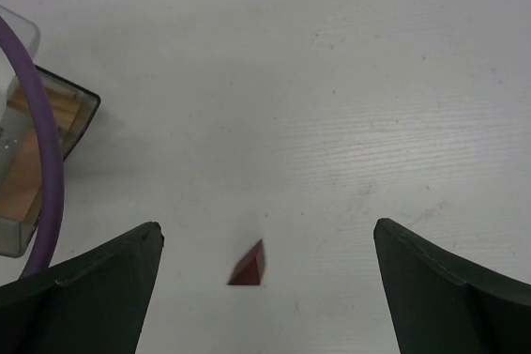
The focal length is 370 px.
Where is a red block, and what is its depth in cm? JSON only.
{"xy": [247, 265], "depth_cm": 33.6}
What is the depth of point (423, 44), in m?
0.34
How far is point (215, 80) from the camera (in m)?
0.36
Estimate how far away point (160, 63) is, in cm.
37.0
